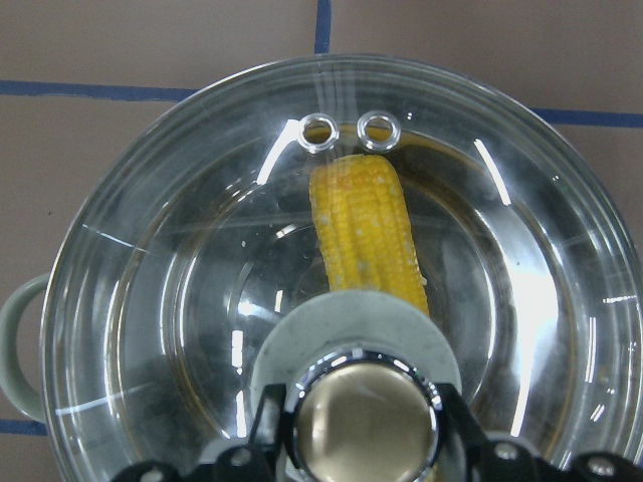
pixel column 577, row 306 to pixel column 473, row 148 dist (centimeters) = 8
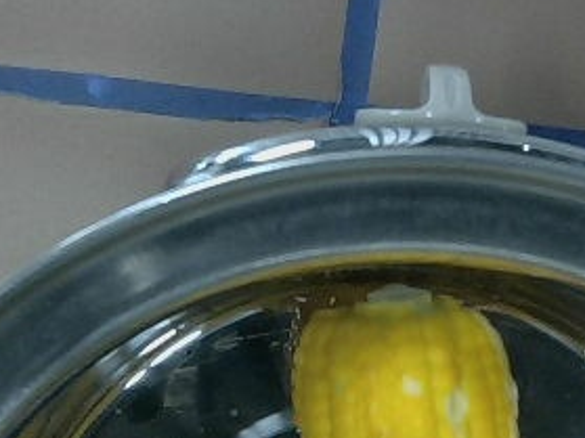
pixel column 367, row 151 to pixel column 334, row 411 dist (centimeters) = 6
